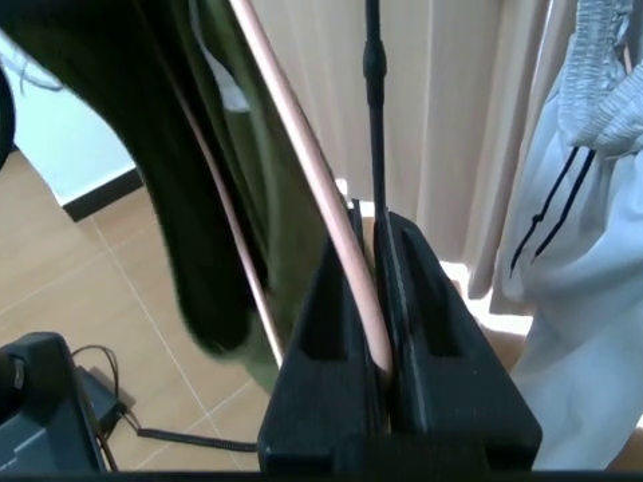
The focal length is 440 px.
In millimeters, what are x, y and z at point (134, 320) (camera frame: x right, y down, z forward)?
(-600, 258, 1428)

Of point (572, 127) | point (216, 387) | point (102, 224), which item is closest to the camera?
point (572, 127)

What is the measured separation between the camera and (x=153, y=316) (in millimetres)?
1420

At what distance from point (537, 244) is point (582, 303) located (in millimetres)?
100

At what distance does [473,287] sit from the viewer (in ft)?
3.860

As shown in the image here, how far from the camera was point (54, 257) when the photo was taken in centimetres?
170.3

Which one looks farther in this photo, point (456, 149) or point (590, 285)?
point (456, 149)

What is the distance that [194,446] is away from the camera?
1111mm

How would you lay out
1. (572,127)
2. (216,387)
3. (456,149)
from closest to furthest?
(572,127) → (456,149) → (216,387)

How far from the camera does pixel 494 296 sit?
43.95 inches

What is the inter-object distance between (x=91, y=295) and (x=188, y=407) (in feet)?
2.030

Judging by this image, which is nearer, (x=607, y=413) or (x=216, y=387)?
(x=607, y=413)

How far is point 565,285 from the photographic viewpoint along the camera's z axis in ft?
1.220

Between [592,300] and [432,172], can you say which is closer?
[592,300]

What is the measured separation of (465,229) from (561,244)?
705 millimetres

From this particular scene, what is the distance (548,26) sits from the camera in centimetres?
59.2

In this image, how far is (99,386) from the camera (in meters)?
1.257

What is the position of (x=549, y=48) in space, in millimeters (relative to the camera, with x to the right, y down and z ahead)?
(327, -275, 609)

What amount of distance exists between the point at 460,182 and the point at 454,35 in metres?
0.351

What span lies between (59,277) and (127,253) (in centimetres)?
25.9

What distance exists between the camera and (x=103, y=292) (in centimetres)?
153.7

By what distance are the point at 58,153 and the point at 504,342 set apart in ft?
5.490

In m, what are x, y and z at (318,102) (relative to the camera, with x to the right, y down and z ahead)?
(-0.007, -0.344, 1.089)
